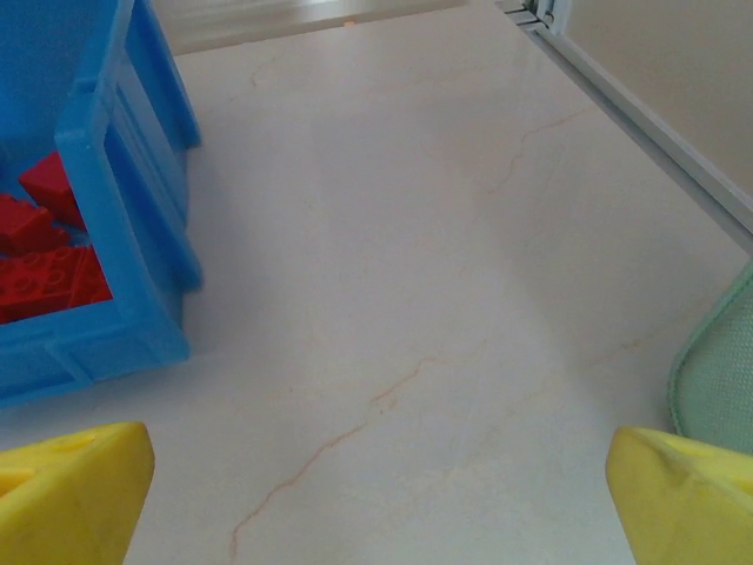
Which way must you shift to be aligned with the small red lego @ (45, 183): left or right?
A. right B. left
B
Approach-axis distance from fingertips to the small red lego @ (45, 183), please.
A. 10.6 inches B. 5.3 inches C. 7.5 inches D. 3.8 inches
C
